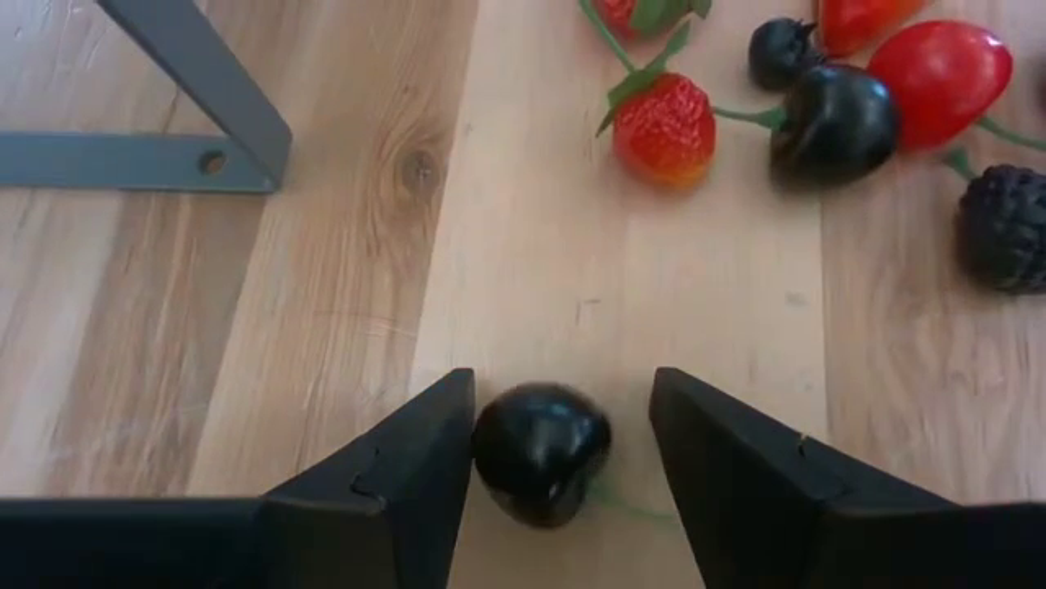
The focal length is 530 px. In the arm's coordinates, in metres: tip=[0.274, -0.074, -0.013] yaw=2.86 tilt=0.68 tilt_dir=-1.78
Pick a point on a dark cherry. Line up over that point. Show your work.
Dark cherry: pixel (540, 454)
Going straight down, the gripper lands at: (575, 391)
Error right in the image ≈ -0.007 m
Error up in the image ≈ -0.013 m
Image right, in the arm's axes = (cos(yaw), sin(yaw)) = (cos(2.86), sin(2.86)) = (-0.961, 0.278)
Image up, in the arm's axes = (-sin(yaw), cos(yaw)) = (-0.278, -0.961)
Move = error right · image right + error up · image up = -0.007 · (-0.961, 0.278) + (-0.013) · (-0.278, -0.961) = (0.010, 0.011) m
Goal = tip + move = (0.274, -0.074) + (0.010, 0.011) = (0.284, -0.063) m
Distance to move = √(0.010² + 0.011²) = 0.015 m
Lined up already (within 0.02 m)? 0.015 < 0.02, so yes
